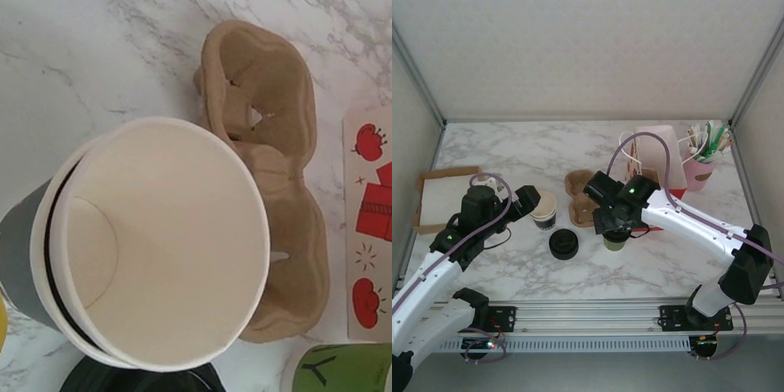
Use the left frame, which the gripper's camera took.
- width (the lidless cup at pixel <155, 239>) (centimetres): 8.8
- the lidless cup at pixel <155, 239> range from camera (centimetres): 24.0
